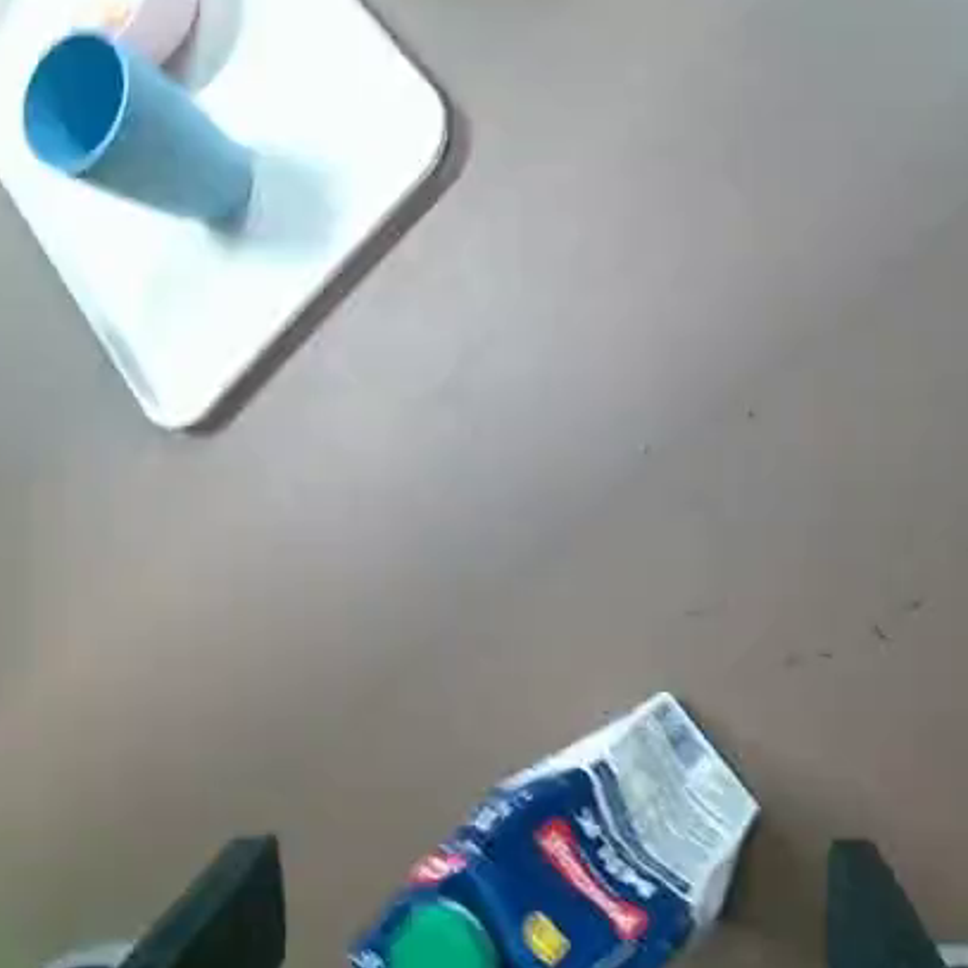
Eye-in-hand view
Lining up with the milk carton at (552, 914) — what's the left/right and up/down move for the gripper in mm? Left 10 mm and down 78 mm
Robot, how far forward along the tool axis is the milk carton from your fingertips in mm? Roughly 115 mm
